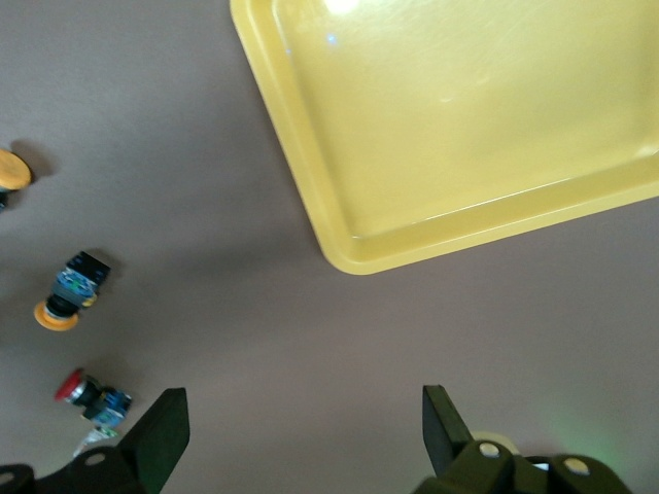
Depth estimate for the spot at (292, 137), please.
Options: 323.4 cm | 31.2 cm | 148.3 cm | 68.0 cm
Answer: 31.2 cm
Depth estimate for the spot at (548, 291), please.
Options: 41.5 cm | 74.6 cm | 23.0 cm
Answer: 41.5 cm
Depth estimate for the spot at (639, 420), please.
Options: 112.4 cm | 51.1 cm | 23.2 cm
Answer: 51.1 cm
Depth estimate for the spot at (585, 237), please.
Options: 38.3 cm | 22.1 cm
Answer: 38.3 cm
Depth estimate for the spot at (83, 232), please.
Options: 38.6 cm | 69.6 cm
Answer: 38.6 cm
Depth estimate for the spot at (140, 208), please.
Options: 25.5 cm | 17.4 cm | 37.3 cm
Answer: 37.3 cm
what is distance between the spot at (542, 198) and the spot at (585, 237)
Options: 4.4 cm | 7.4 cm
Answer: 7.4 cm
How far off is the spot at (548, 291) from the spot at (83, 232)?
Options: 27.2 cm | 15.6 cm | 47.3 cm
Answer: 47.3 cm
